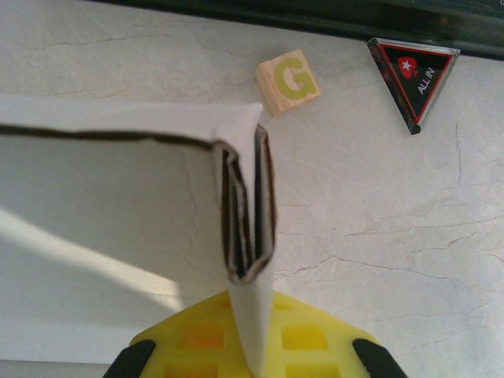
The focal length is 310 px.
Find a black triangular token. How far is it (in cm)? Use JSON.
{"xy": [415, 70], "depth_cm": 20.9}
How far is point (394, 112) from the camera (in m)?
0.21
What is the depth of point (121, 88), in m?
0.17
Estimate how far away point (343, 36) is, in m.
0.20
